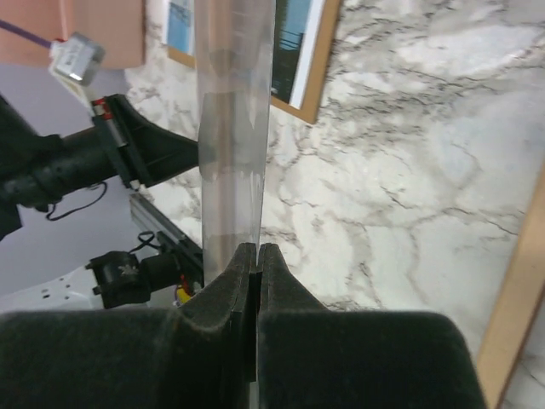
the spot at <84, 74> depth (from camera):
31 centimeters
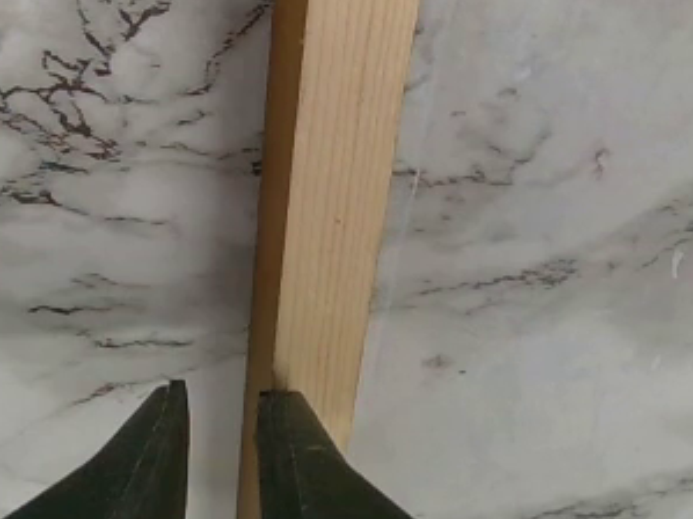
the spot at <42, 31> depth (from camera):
13 centimeters
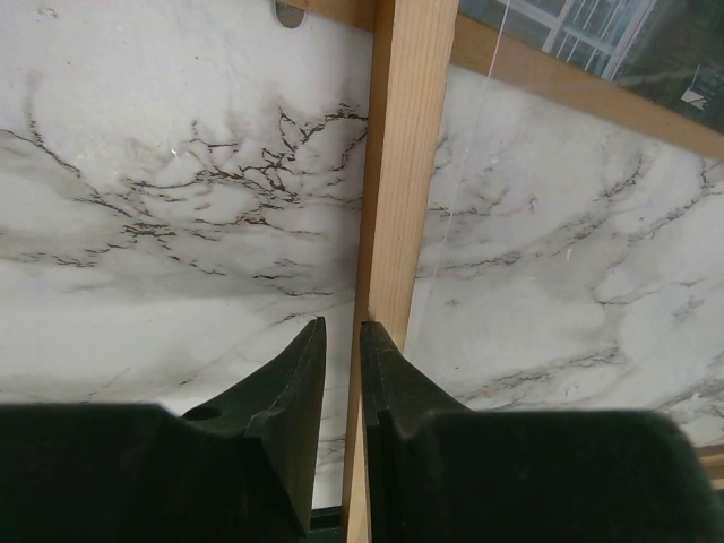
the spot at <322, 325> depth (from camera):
14 centimeters
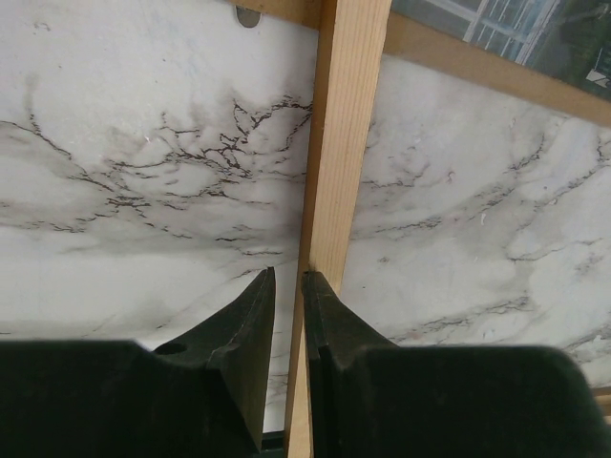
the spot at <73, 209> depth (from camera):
14 centimeters
